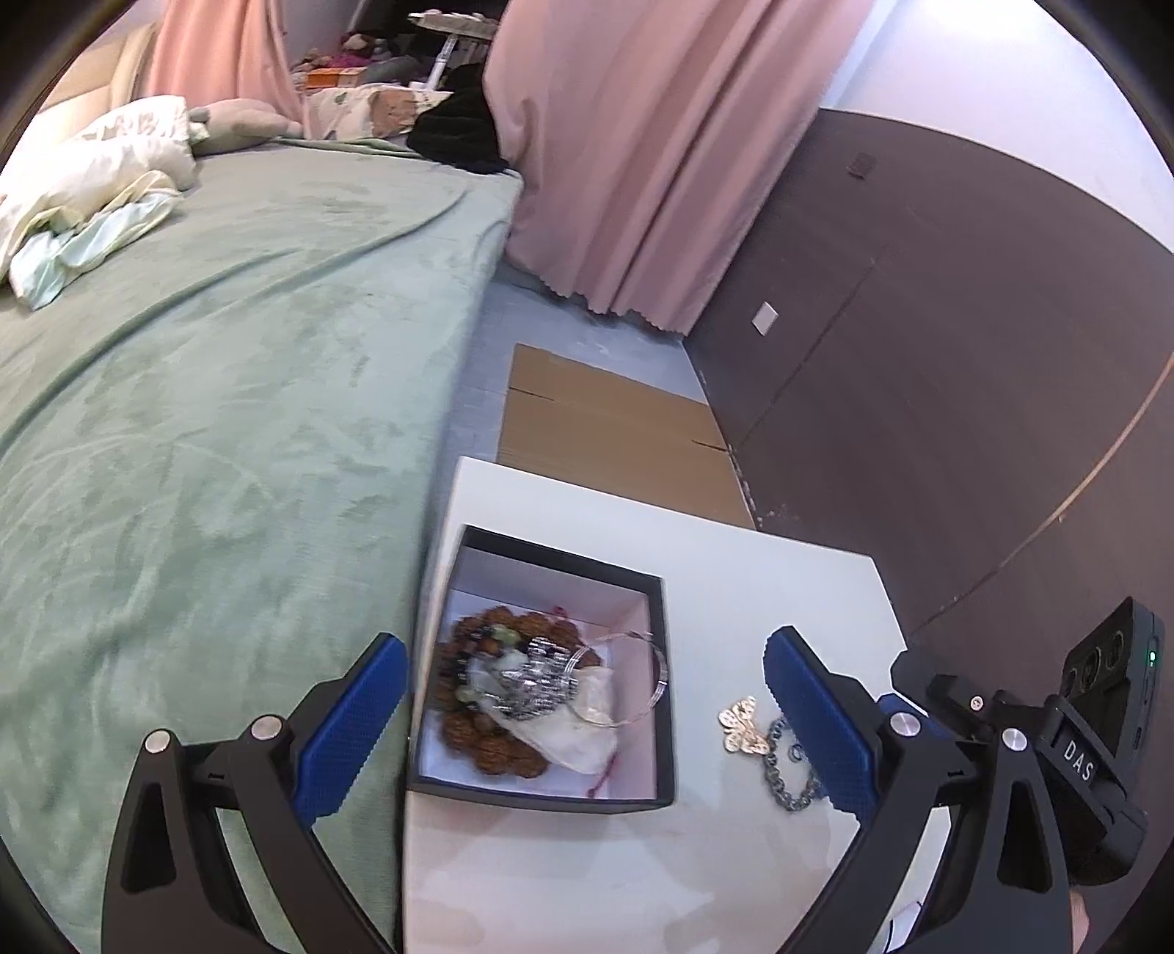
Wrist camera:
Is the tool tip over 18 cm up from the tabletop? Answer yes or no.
No
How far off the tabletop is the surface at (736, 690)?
Approximately 0.0 cm
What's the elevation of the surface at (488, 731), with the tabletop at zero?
Approximately 2.7 cm
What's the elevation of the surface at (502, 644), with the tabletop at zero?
Approximately 2.4 cm
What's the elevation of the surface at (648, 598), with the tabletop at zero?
Approximately 5.2 cm
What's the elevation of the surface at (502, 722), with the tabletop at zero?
Approximately 3.5 cm
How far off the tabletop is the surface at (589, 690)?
Approximately 3.1 cm
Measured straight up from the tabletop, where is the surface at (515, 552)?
Approximately 5.2 cm
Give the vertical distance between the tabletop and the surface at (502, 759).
Approximately 2.4 cm
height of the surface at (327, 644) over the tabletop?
Approximately 0.0 cm
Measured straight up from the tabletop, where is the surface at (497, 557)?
Approximately 4.8 cm
